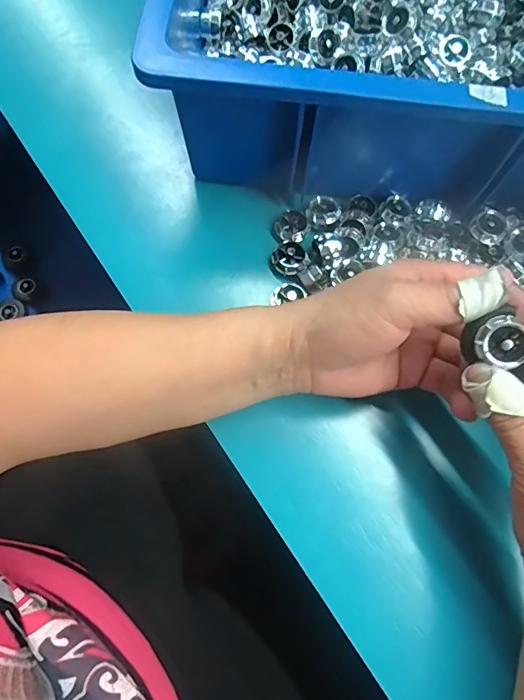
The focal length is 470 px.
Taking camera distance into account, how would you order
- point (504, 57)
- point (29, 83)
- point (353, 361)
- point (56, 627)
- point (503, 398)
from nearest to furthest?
1. point (503, 398)
2. point (353, 361)
3. point (56, 627)
4. point (504, 57)
5. point (29, 83)

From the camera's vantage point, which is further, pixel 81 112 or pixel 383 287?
pixel 81 112

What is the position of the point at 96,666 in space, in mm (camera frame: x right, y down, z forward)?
(-94, 180, 266)

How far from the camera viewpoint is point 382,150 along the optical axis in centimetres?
31.9

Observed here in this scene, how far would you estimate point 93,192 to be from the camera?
357 mm

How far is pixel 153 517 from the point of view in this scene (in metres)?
0.439

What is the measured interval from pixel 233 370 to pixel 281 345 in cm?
3.1

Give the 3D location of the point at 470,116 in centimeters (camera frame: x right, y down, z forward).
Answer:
(11.4, -12.8, 25.5)

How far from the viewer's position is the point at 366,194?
34.7cm

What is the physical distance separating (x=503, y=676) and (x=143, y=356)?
0.256m

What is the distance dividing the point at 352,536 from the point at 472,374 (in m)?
0.125

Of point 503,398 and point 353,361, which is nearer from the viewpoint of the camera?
point 503,398

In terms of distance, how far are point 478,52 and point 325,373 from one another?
282mm

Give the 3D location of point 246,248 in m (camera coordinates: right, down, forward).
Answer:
(-0.014, -0.092, 0.423)

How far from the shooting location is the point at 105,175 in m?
0.359

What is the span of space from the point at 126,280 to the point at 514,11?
0.361 meters

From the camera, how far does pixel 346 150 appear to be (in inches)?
12.48

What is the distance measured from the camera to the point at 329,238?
323 millimetres

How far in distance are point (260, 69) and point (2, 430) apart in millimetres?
234

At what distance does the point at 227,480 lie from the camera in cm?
45.4

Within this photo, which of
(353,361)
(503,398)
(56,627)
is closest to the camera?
(503,398)

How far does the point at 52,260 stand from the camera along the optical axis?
633 millimetres

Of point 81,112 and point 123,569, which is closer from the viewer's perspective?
point 81,112
